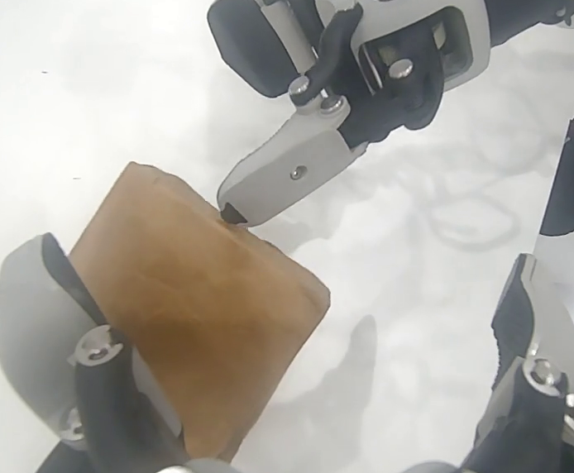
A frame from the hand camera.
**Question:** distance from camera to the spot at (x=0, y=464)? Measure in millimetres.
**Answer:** approx. 200 millimetres

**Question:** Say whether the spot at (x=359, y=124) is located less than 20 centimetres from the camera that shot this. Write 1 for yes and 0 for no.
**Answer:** 1

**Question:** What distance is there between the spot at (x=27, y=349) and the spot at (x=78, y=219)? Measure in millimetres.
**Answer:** approx. 170 millimetres

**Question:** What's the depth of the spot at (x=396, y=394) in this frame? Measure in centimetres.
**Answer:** approx. 22 centimetres

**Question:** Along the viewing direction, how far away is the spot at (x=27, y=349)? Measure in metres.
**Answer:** approx. 0.08 metres

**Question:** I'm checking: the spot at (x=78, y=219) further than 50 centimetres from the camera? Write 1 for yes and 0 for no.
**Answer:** 0

